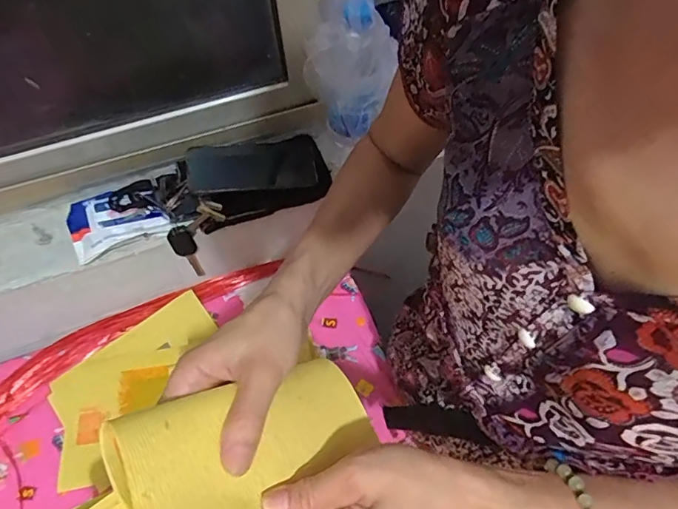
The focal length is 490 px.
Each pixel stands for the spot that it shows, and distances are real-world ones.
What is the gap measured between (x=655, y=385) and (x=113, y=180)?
646 mm

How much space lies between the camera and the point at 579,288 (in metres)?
0.24

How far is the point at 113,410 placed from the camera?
2.158 ft

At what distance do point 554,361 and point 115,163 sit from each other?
58.3 centimetres

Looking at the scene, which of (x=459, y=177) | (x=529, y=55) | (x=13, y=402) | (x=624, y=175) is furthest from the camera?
(x=13, y=402)

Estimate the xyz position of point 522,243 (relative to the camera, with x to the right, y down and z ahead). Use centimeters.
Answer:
(10.0, -0.6, 26.5)

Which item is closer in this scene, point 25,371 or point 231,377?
point 231,377

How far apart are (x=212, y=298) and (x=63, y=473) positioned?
28.7 cm

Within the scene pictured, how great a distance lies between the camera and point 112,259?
2.067 feet

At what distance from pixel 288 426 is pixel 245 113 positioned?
45.7cm

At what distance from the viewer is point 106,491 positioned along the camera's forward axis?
603mm

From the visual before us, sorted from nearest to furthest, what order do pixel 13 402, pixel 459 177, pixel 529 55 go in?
1. pixel 529 55
2. pixel 459 177
3. pixel 13 402

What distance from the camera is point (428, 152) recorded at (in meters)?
0.45

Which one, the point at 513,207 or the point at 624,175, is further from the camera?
the point at 513,207

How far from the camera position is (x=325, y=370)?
13.90 inches

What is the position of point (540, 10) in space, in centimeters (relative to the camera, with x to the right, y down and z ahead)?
(9.5, -11.5, 22.8)

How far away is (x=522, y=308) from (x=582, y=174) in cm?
9.2

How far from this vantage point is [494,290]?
0.29 m

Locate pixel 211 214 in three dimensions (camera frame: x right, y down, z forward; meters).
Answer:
(-0.163, -0.051, 0.620)

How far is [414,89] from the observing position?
14.18 inches

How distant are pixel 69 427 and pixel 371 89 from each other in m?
0.58

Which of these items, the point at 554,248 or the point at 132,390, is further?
the point at 132,390

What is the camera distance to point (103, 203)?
626 mm
